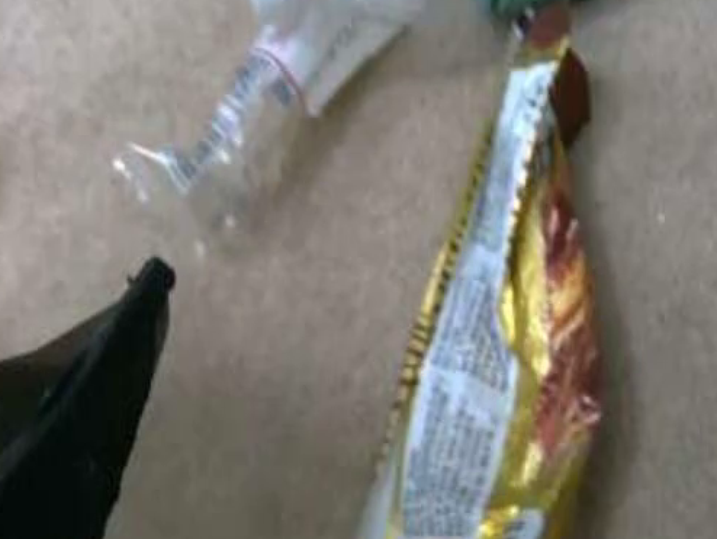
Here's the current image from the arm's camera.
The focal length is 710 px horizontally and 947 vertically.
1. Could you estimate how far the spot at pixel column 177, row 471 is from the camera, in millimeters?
It's 297 mm away.
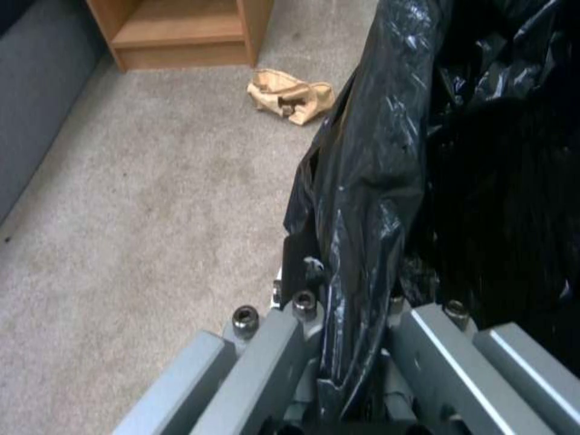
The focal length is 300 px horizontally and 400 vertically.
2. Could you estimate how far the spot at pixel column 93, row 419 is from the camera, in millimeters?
It's 400 mm away.
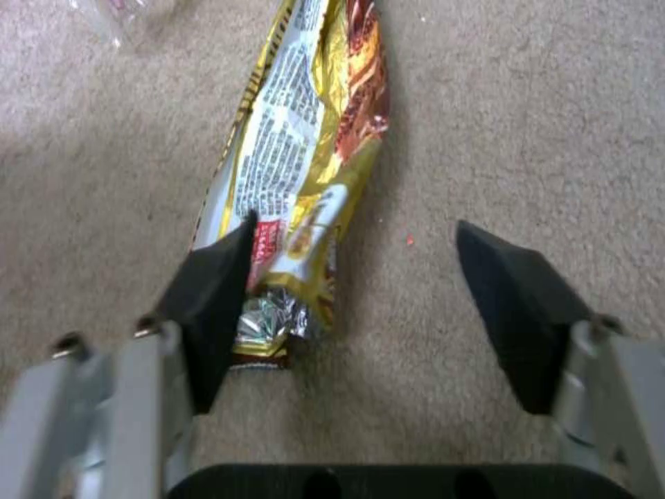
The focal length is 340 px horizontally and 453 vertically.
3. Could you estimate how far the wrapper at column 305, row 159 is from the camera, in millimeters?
It's 159 mm away.
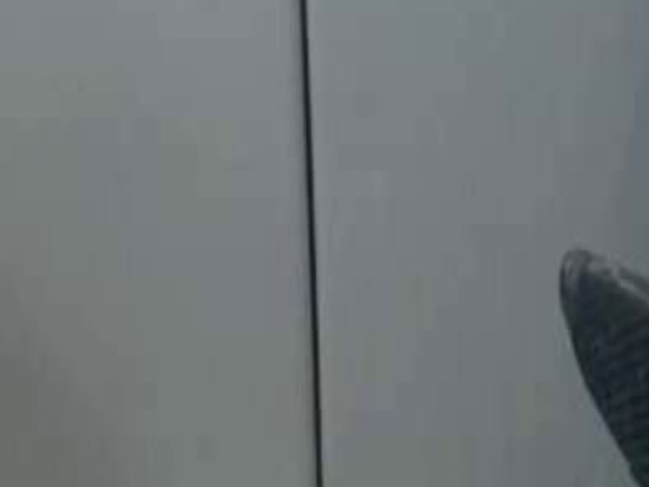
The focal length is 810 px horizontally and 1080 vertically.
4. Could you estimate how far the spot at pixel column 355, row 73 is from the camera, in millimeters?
It's 937 mm away.
